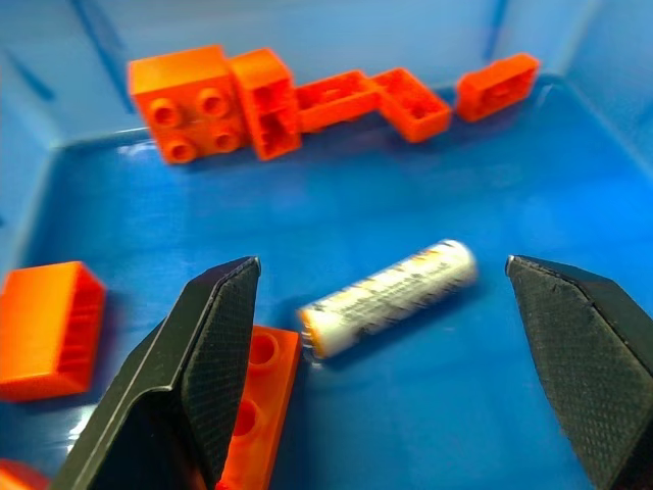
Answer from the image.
camera depth of point (273, 170): 5.9 inches
farther object (point (442, 178) | point (345, 423)): point (442, 178)
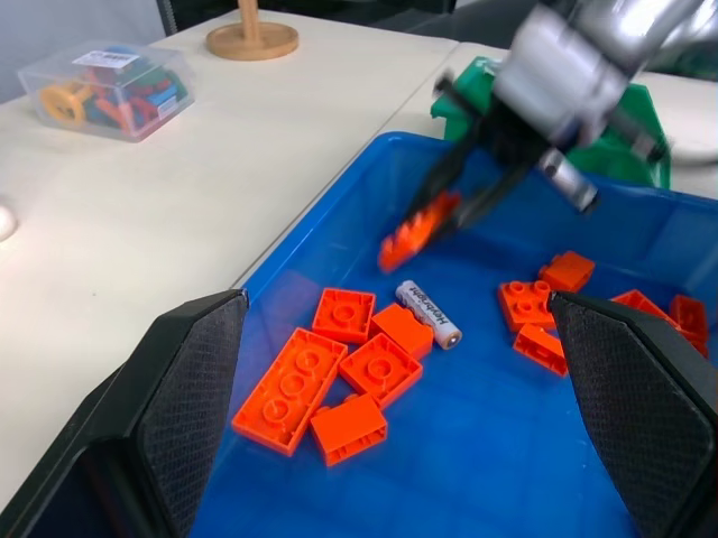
camera depth of point (475, 269): 11.5 inches
farther object (point (219, 239) | point (691, 416)): point (219, 239)
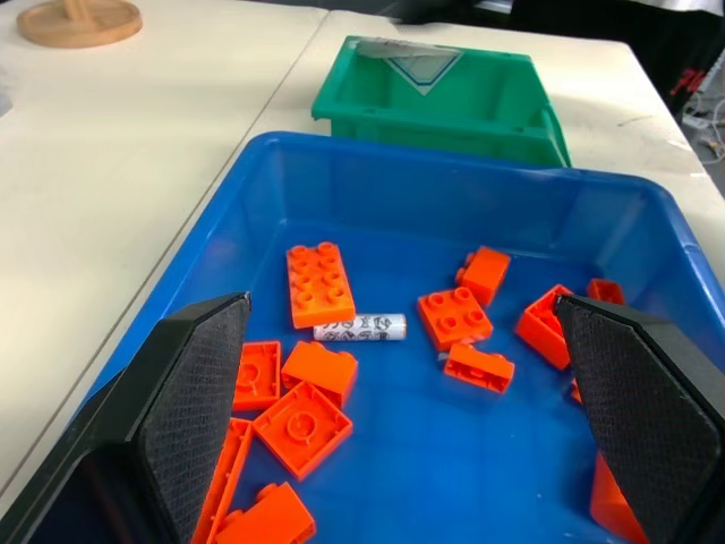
camera depth of point (238, 109): 16.4 inches
farther object (point (118, 273) | point (312, 526)): point (118, 273)
